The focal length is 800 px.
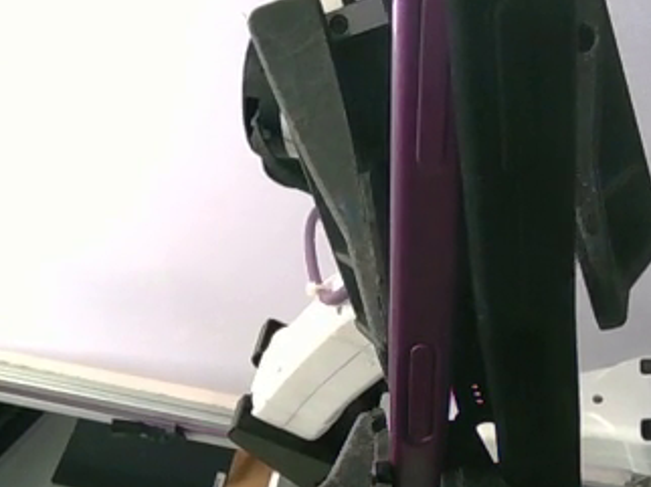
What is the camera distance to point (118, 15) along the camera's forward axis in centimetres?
77.0

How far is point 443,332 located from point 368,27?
0.503ft

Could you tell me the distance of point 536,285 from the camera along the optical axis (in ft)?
0.320

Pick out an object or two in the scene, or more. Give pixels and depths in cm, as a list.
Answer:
- phone [425,138]: 9.3 cm

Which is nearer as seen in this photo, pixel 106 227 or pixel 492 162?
pixel 492 162

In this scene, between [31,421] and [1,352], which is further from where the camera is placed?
[31,421]

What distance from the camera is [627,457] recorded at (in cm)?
47.3

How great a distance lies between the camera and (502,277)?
3.84 inches

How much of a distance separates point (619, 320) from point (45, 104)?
0.735 metres

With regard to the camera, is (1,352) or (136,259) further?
(1,352)

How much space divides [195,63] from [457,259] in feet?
2.318

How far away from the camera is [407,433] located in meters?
0.108

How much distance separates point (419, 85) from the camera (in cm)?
9.1

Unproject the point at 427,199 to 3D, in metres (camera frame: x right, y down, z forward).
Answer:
(0.012, -0.005, 0.096)

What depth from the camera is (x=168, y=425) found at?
33.96 inches

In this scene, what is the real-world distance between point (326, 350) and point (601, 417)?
0.592ft

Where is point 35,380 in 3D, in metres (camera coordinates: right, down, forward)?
(-0.306, 0.148, 0.875)

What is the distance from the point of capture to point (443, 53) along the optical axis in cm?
8.9
